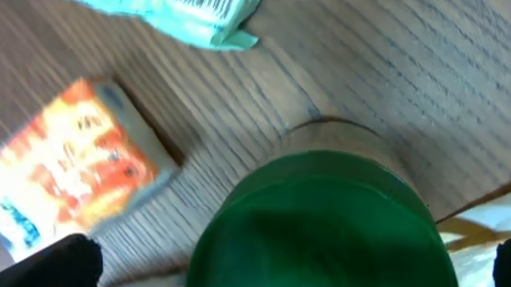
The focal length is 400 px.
With depth held fixed, what translation aligns the gripper with the green lid? Use centimeters.
0.4 cm right, 1.2 cm up.
Estimate the camera's range to the green lid. Use centimeters.
8.3 cm.
